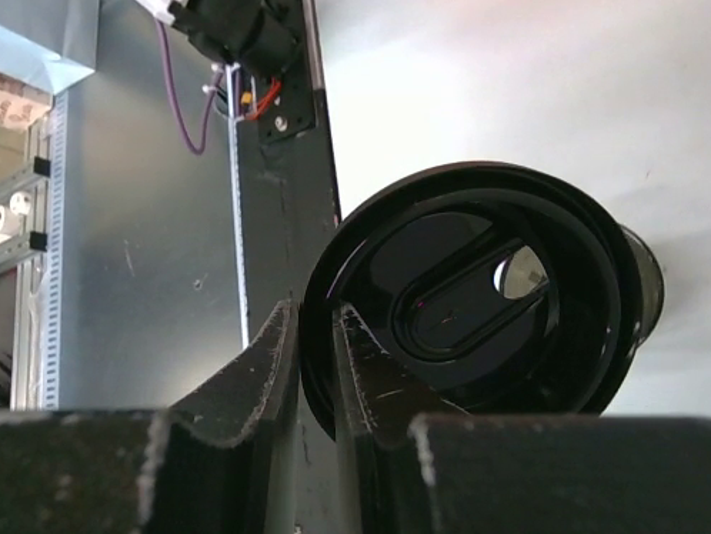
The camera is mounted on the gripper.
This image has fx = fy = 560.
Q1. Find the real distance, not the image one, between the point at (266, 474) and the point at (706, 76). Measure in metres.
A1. 0.446 m

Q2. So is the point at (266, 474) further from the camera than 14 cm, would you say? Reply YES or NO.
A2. NO

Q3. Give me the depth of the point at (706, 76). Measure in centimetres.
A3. 39.7 cm

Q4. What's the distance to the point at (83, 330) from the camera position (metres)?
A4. 0.732 m

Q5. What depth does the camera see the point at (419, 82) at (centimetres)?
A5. 51.8 cm

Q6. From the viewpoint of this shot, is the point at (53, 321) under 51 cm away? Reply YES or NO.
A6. NO

